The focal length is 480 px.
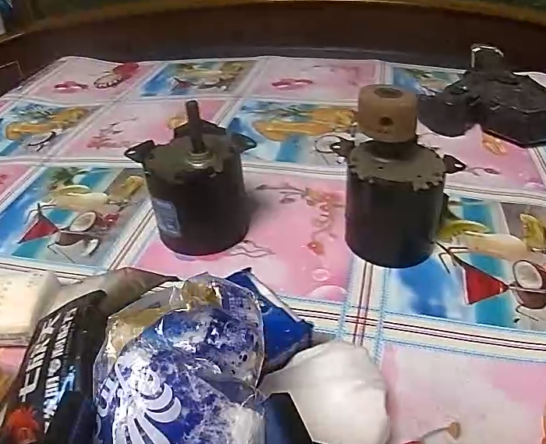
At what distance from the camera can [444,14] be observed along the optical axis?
3.596 feet

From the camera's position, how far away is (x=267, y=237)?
0.303 metres

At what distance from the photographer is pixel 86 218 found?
13.10 inches

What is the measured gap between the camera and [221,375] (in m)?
0.117

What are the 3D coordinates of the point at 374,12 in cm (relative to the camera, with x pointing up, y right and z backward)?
(54.1, 28.3, -114.4)

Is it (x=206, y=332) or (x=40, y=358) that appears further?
(x=40, y=358)

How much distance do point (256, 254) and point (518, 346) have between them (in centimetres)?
16.1

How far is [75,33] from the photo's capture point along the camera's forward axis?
1.346 meters

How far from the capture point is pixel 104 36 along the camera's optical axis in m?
1.338

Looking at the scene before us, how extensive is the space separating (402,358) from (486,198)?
0.169m

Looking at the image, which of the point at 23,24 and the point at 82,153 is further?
the point at 23,24

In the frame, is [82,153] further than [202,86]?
No

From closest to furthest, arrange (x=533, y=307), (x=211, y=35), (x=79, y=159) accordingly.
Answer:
(x=533, y=307), (x=79, y=159), (x=211, y=35)

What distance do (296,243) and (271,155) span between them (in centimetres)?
11.7

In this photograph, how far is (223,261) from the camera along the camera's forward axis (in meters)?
0.285

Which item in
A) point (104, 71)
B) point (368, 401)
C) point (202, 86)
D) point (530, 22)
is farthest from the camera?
point (530, 22)

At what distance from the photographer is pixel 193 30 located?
1.283m

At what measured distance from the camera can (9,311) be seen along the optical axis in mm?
229

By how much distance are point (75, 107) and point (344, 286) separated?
432mm

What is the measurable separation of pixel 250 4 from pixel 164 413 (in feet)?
4.173

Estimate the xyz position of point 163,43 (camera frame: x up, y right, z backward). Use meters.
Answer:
(0.534, -0.301, -1.322)

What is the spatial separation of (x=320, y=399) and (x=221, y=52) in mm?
586

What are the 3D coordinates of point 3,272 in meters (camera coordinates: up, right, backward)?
(-0.032, -0.182, -0.288)
